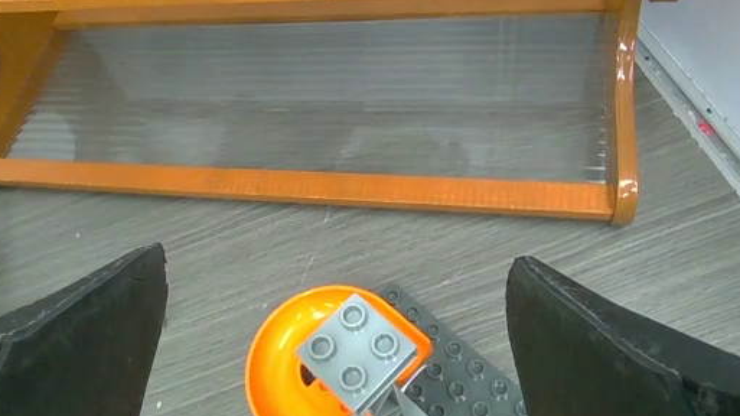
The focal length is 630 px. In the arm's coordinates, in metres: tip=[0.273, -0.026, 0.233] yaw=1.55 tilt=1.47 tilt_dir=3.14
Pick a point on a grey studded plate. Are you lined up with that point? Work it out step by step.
Grey studded plate: pixel (475, 403)
Spot straight below the gripper: (384, 372)
Gap right in the picture: about 0.028 m
Gap up in the picture: about 0.022 m (as if seen from straight overhead; perspective puts the point's pixel below the landing spot)
Picture right, in the arm's axes = (cos(yaw), sin(yaw)) = (cos(1.55), sin(1.55)) = (0.021, 1.000)
Picture up, in the arm's axes = (-sin(yaw), cos(yaw)) = (-1.000, 0.021)
Move = gap right * picture right + gap up * picture up = 0.028 * (0.021, 1.000) + 0.022 * (-1.000, 0.021) = (-0.021, 0.028) m
Target = tip + move = (0.273, -0.026) + (-0.021, 0.028) = (0.252, 0.002) m
Length of the move = sqrt((-0.021)^2 + 0.028^2) = 0.035 m
Lined up (within 0.02 m)? 0.035 >= 0.02, so no
